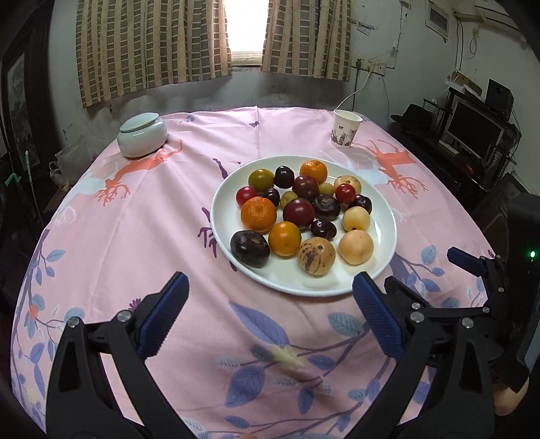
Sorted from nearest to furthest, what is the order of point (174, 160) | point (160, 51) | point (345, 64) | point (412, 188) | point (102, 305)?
point (102, 305), point (412, 188), point (174, 160), point (160, 51), point (345, 64)

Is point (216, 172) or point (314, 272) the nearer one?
point (314, 272)

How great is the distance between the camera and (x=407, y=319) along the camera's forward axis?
64 millimetres

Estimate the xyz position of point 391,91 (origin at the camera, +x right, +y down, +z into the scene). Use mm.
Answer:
(798, -811, 1011)

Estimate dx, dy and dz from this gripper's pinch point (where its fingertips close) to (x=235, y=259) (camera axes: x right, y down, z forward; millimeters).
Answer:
(-35, 12, 77)

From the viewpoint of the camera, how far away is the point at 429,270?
0.752 feet

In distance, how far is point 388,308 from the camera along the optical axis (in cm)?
7.5

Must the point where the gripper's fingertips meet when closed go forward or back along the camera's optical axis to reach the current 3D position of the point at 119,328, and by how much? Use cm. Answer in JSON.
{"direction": "back", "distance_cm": 7.5}

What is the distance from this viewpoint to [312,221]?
0.262 metres

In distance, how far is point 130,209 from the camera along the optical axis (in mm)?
295

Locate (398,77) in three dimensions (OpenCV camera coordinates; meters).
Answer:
(0.848, -0.899, 0.944)

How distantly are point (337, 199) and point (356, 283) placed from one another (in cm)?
18.9

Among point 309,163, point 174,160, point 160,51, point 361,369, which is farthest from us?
point 160,51

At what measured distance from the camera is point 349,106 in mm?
1076

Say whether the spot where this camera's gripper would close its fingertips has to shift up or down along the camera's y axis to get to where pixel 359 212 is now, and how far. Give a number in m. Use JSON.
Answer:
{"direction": "up", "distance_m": 0.037}

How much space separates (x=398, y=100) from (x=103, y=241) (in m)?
1.603

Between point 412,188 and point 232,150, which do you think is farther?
point 232,150

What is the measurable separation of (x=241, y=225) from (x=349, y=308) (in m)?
0.172

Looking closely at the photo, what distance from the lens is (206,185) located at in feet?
1.137

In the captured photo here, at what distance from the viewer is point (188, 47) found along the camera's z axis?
2.253 feet

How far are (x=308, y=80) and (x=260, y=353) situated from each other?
1.220 metres

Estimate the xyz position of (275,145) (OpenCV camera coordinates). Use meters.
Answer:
(0.014, -0.161, 0.463)

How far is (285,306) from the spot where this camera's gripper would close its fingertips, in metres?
0.098

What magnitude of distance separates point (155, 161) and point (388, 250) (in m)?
0.467

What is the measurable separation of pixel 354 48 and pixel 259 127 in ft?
3.092

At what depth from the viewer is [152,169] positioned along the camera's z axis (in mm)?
380
